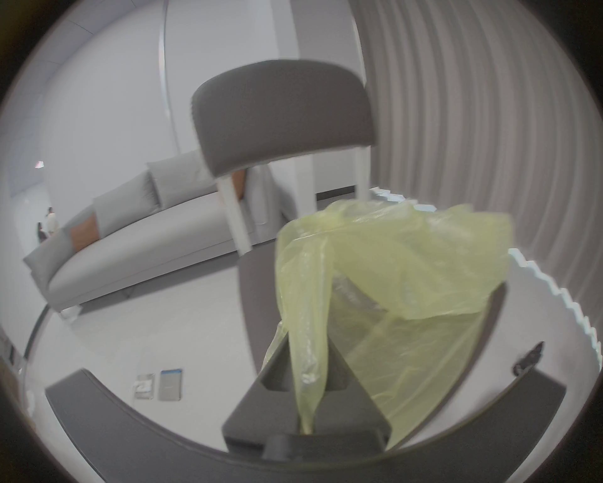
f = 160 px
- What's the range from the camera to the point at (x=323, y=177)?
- roughly 173 centimetres
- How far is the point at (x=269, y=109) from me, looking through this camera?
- roughly 24 centimetres
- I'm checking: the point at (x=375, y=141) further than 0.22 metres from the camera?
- yes
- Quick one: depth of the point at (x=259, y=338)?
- roughly 19 centimetres
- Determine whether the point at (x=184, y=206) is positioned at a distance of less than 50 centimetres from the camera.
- no
